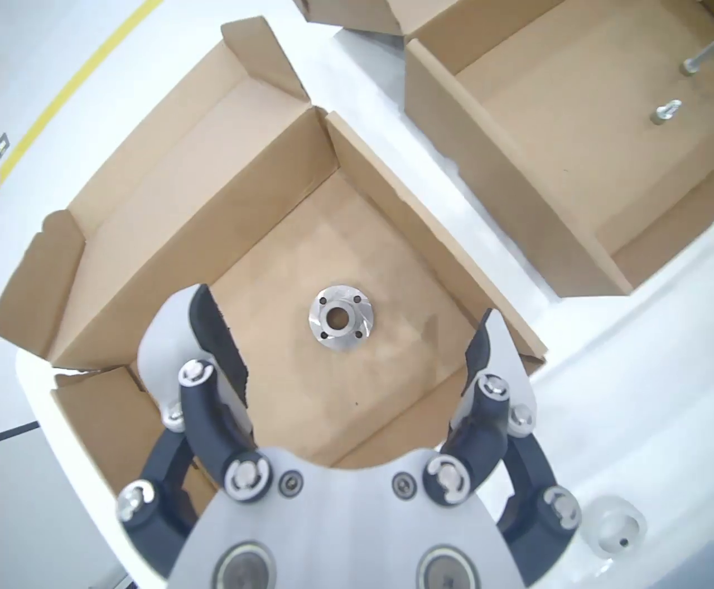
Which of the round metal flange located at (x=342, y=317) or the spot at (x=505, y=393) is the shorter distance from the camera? The spot at (x=505, y=393).
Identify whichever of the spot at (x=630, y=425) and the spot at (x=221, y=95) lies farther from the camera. The spot at (x=221, y=95).
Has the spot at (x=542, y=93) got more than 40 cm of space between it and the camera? No.
